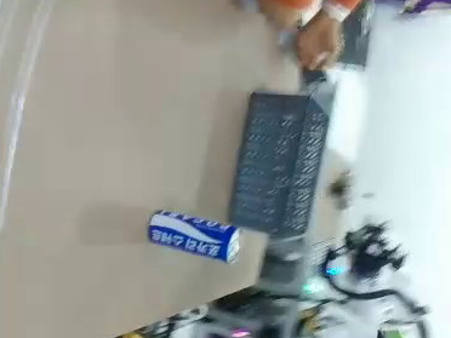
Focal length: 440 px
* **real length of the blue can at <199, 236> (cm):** 13.9
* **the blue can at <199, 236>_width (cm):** 4.9
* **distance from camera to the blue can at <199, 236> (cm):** 59.8
